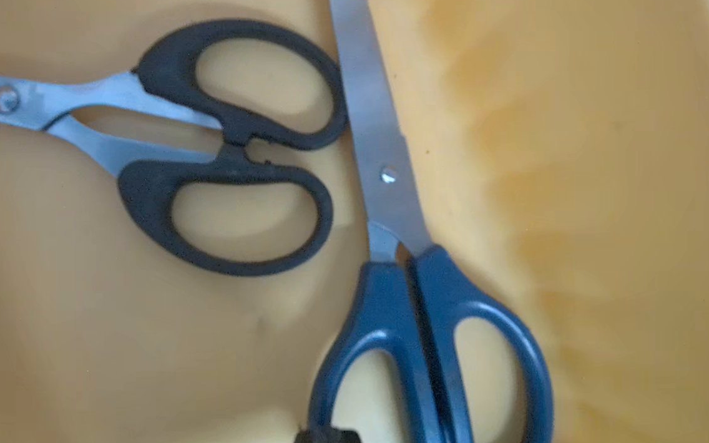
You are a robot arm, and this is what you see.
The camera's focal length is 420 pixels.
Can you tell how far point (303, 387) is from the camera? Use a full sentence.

In camera coordinates, point (303, 387) has a depth of 11.1 cm.

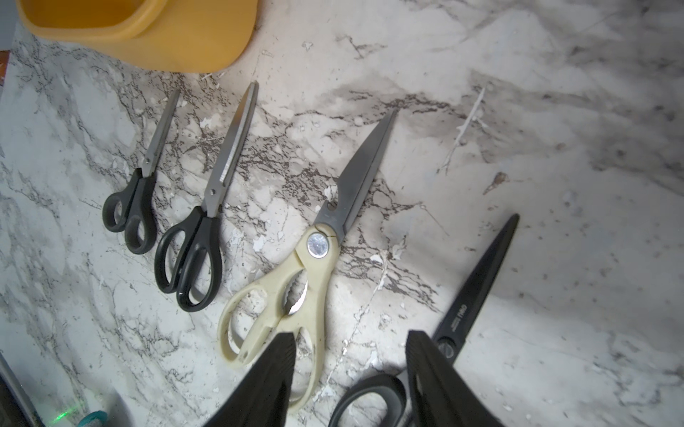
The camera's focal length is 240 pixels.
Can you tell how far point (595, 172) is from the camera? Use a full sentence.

In camera coordinates, point (595, 172) has a depth of 10.8 cm.

